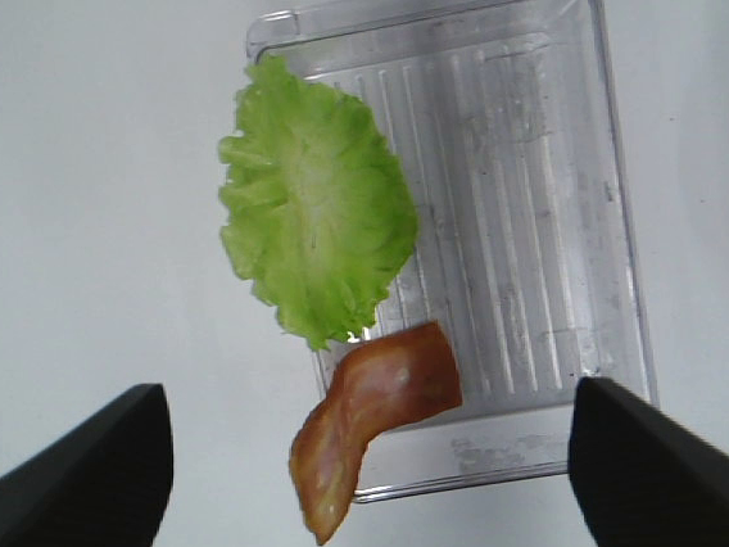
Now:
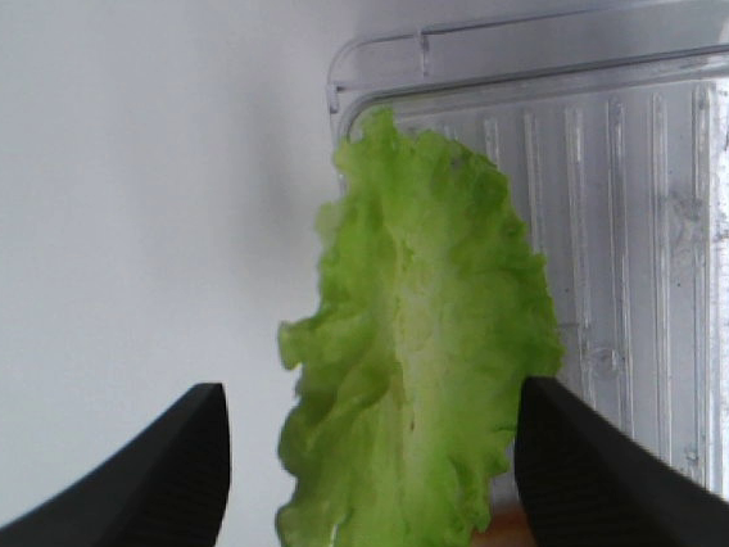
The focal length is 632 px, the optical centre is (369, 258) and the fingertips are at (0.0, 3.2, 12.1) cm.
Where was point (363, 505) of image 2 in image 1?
[273, 254]
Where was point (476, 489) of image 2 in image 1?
[364, 301]
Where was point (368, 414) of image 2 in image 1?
[277, 213]
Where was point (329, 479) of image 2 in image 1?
[251, 229]
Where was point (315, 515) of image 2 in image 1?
[244, 243]
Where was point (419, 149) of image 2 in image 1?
[311, 91]
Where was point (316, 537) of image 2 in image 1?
[244, 255]
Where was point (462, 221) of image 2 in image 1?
[345, 137]
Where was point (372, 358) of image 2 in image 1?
[277, 182]
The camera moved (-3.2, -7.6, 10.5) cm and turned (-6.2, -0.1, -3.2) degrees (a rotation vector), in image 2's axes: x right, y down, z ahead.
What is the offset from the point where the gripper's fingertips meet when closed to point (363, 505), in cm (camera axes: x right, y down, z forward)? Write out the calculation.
In image 1: (273, 254)
Lens distortion: small
Corrected for the turn = (273, 254) rotated by (6.2, 0.1, 3.2) degrees = (276, 180)
Disparity in y = 180 - 505 = -325 px
Pixels from centre = 180 - 258 = -78 px
Depth = (focal length * move down - pixels from centre * move ahead) / disparity = (632 * (-7.6) - (-78) * 10.5) / (-325) = (-4803.2 - (-819)) / (-325) = -3984.2 / (-325) = 12.3 cm
Right of the camera = (x - centre x) * depth / focal length = (363 - 369) * 12.3 / 632 = -0.1 cm
Down from the camera = (y - centre y) * depth / focal length = (505 - 258) * 12.3 / 632 = 4.8 cm
Offset = (right, down, depth) - fingertips = (-0.1, 4.8, 12.3) - (0.0, 3.2, 12.1) = (-0.1, 1.6, 0.2) cm
Would closing now pinch that exact spot? maybe
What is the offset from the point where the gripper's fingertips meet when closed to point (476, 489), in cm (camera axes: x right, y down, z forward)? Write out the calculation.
In image 1: (364, 301)
Lens distortion: small
Corrected for the turn = (364, 301) rotated by (6.2, 0.1, 3.2) degrees = (365, 232)
Disparity in y = 232 - 489 = -257 px
Pixels from centre = 232 - 258 = -26 px
Depth = (focal length * move down - pixels from centre * move ahead) / disparity = (632 * (-7.6) - (-26) * 10.5) / (-257) = (-4803.2 - (-273)) / (-257) = -4530.2 / (-257) = 17.6 cm
Right of the camera = (x - centre x) * depth / focal length = (476 - 369) * 17.6 / 632 = 3.0 cm
Down from the camera = (y - centre y) * depth / focal length = (489 - 258) * 17.6 / 632 = 6.4 cm
Offset = (right, down, depth) - fingertips = (3.0, 6.4, 17.6) - (0.0, 3.2, 12.1) = (3.0, 3.2, 5.5) cm
Would closing now pinch that exact spot? no
